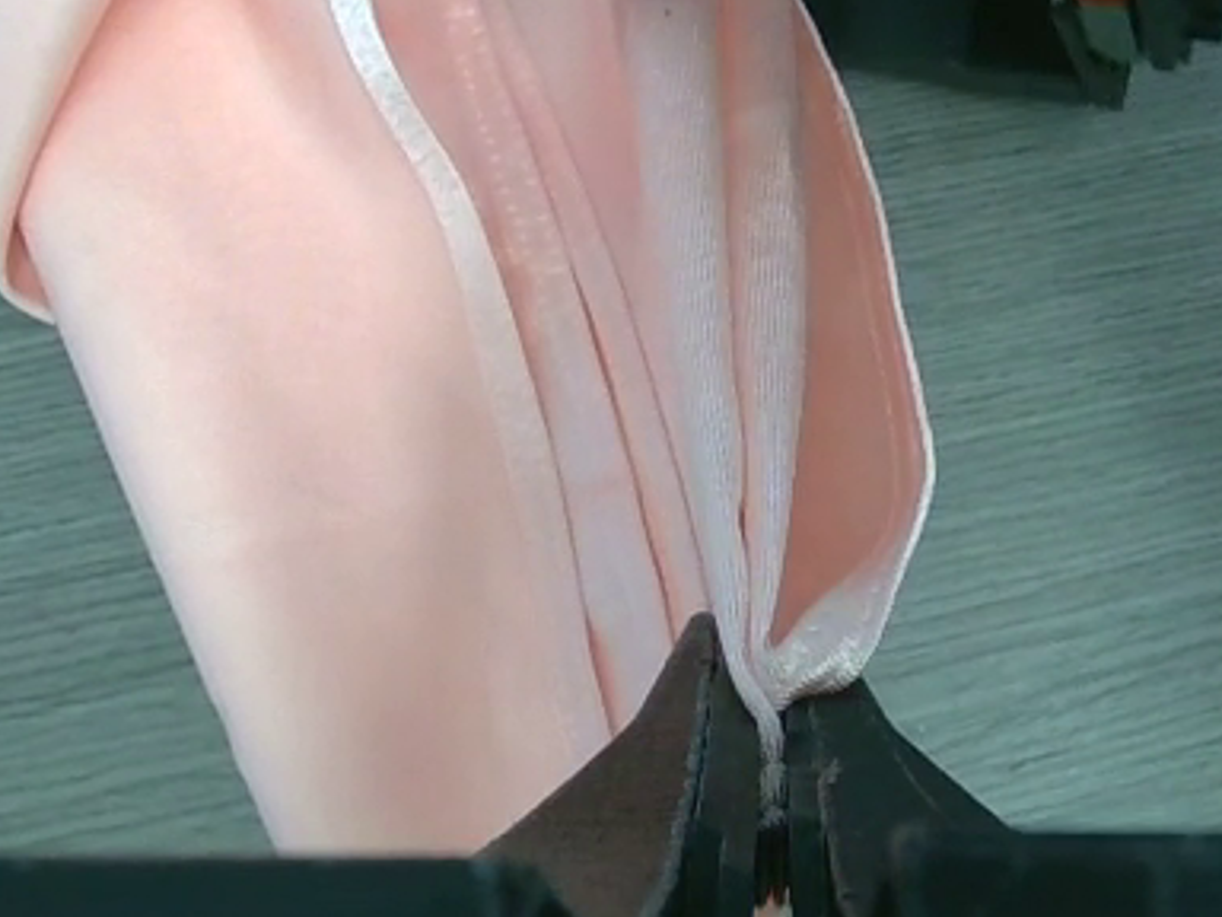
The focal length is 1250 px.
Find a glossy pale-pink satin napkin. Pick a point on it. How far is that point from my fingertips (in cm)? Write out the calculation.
Where the fingertips would meet: pixel (767, 663), depth: about 14.9 cm
Glossy pale-pink satin napkin: pixel (443, 224), depth: about 20.9 cm
Ahead = object depth - fingertip depth = 20.9 - 14.9 = 6.0 cm
Right of the fingertips: about -5.6 cm
Down from the fingertips: about -6.6 cm
Total distance = sqrt(ahead^2 + right^2 + down^2) = sqrt(6.0^2 + (-5.6)^2 + (-6.6)^2) = 10.5 cm
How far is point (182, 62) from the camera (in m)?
0.208
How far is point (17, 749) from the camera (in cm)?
21.2
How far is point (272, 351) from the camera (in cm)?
20.5
